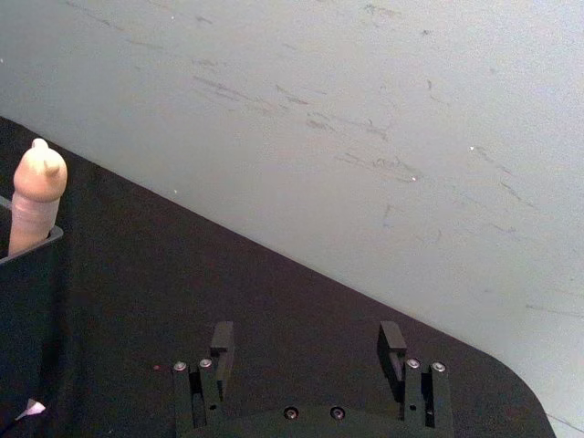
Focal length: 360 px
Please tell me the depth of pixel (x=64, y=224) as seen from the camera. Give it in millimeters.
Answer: 353 mm.
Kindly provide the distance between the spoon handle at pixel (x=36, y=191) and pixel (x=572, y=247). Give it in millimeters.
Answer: 449 mm.
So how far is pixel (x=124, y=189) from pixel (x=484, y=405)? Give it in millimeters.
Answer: 462 mm.
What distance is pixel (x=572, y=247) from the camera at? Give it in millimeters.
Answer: 363 mm.
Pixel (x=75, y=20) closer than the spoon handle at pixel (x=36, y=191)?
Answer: Nope.
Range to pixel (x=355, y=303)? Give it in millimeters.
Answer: 411 mm.
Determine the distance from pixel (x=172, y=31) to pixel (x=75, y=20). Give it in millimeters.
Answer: 132 mm.
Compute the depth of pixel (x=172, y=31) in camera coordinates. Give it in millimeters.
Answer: 396 mm.
